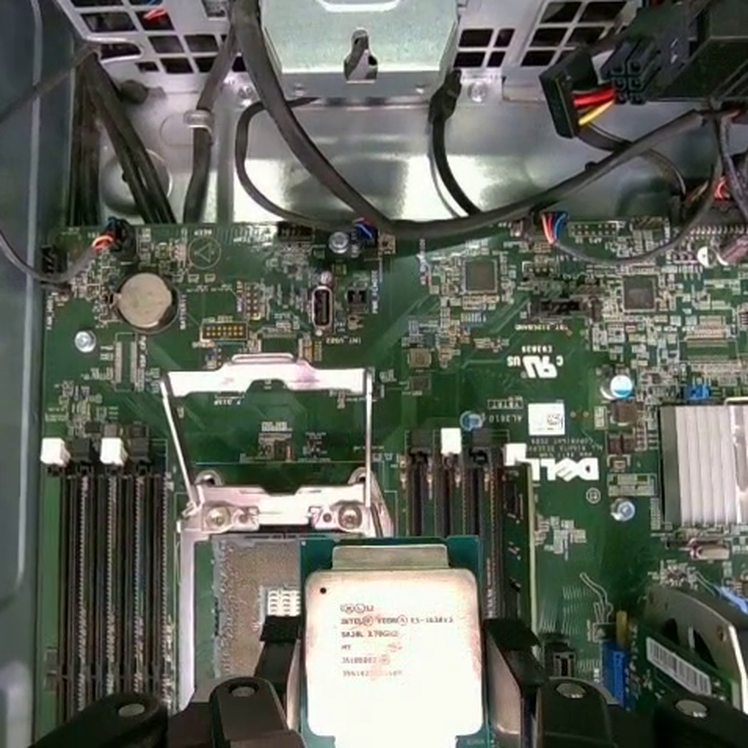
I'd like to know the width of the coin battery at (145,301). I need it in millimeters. 24 millimeters
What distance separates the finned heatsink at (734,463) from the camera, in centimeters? 20.9 centimeters
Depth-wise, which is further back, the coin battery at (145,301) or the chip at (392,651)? the coin battery
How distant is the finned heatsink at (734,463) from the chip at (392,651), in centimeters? 14.1 centimeters
